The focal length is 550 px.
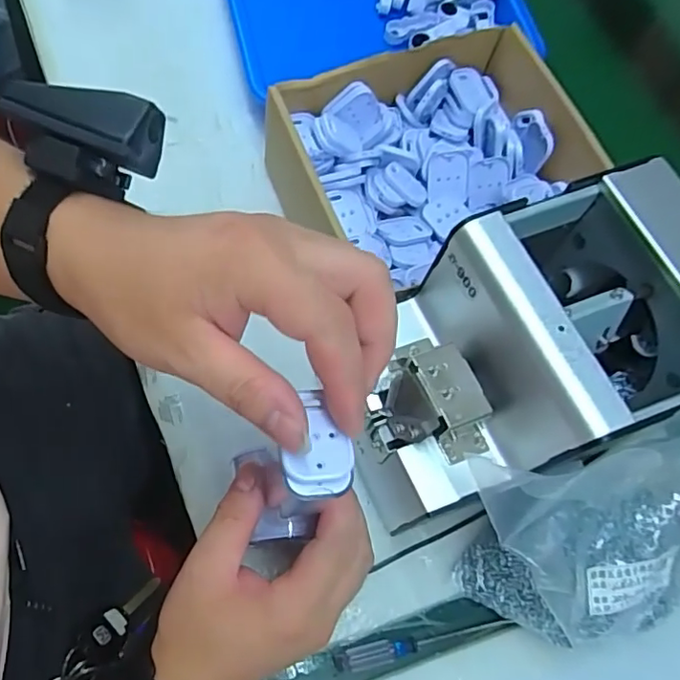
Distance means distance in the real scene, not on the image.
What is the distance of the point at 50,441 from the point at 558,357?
1.223ft

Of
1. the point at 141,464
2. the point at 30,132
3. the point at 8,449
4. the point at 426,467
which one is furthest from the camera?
the point at 141,464

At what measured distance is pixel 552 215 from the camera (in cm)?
33.4

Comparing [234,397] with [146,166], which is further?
[146,166]

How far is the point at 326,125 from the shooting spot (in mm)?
451

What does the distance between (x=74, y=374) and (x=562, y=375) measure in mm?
369

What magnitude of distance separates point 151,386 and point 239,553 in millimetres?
161

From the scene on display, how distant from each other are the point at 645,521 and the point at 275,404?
0.220 m

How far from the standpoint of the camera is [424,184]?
18.98 inches

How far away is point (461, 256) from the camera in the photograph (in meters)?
0.311

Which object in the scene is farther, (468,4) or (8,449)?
(468,4)

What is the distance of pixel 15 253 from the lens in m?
0.241

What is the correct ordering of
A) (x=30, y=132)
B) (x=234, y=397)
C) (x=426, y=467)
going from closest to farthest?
1. (x=234, y=397)
2. (x=30, y=132)
3. (x=426, y=467)

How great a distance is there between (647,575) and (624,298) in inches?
5.77

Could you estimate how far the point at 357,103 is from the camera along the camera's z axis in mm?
468

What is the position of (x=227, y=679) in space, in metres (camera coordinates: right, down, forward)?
(-0.056, 0.172, 0.246)

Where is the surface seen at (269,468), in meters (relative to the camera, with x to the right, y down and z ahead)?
(-0.039, 0.070, 0.281)

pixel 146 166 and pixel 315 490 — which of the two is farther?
pixel 146 166

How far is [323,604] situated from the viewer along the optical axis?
0.256 meters

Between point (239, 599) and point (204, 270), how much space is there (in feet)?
0.523

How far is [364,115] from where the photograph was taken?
0.476 metres

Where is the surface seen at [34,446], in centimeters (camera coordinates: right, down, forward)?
(-25.3, 8.8, 40.9)

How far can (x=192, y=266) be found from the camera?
21.1 centimetres
